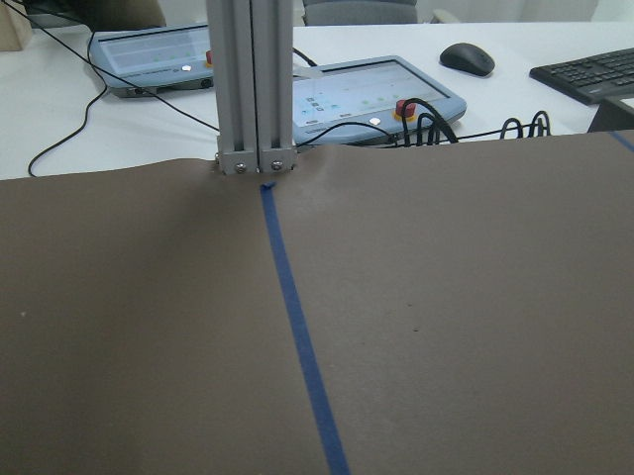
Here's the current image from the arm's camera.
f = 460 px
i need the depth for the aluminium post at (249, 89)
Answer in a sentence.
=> The distance from the camera to the aluminium post at (249, 89) is 35.7 centimeters.
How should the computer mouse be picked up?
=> Gently, by its sides
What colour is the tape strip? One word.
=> Blue
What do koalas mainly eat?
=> Eucalyptus leaves
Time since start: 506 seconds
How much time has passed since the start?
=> 506 seconds
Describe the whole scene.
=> A brown surface with a strip of tape running across it fills most of the view, with a metal post standing at its far edge. Behind it, a white desk holds two tablet-like control devices, loose black cables, a mouse and a keyboard. Part of an office chair is visible in the background.
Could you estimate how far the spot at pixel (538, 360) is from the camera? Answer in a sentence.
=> The spot at pixel (538, 360) appears at a camera distance of 28.2 centimeters.
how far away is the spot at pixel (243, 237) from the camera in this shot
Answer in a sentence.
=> From where the picture was taken, the spot at pixel (243, 237) is about 35.1 centimeters away.
